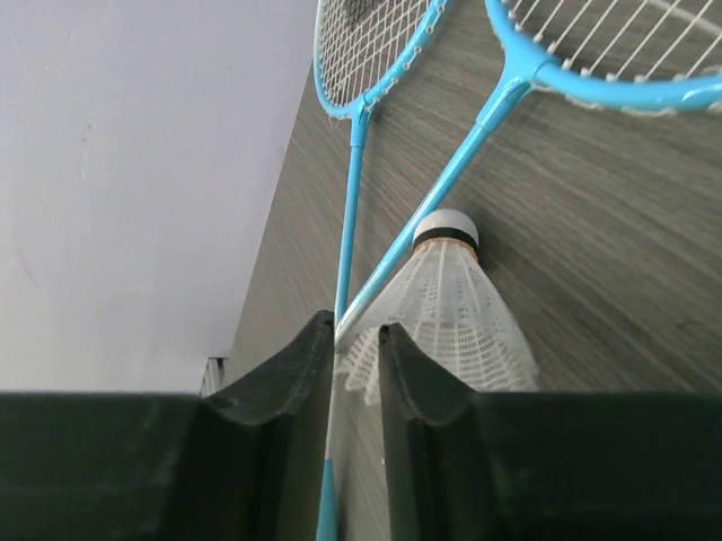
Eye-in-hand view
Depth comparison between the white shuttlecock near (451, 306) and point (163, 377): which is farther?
point (163, 377)
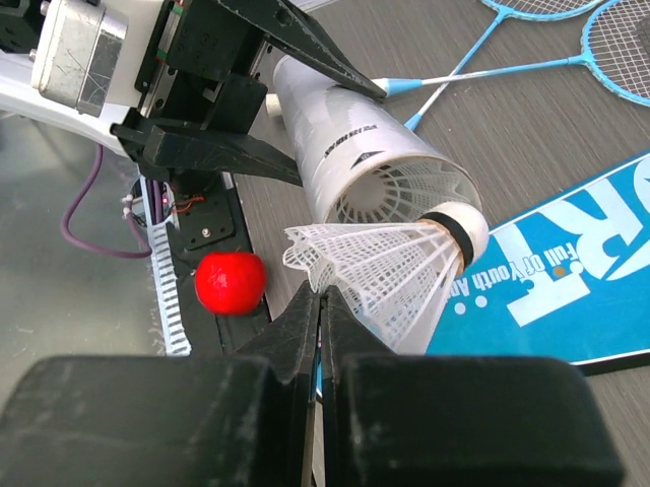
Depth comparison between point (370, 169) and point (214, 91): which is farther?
point (214, 91)
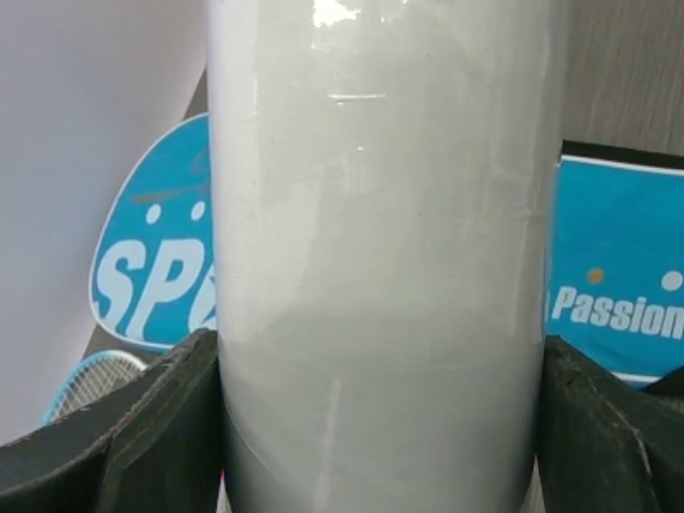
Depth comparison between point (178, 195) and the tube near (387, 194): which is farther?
point (178, 195)
